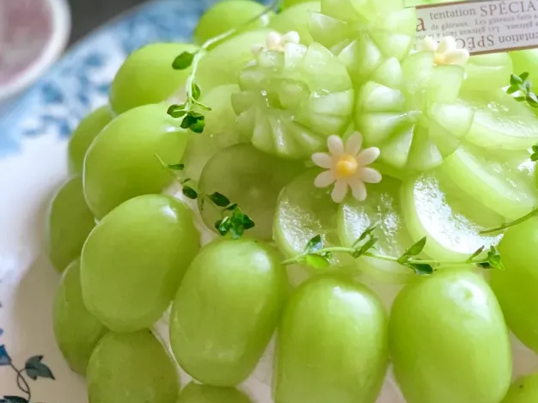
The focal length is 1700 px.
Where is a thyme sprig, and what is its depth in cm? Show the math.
Location: (404, 259)
Edge pixels: (285, 259), (501, 259)
Span in the image = 501 - 285 = 216 px
Physical span: about 4.6 cm
Depth = focal length * physical span / span in the image = 1700 * 4.6 / 216 = 36.2 cm
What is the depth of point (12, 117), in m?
0.452
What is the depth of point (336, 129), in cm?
37.2
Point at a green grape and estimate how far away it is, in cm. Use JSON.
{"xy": [450, 346], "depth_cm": 35.7}
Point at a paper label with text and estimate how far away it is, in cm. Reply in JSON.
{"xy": [504, 22], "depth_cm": 39.6}
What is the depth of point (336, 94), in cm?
37.1
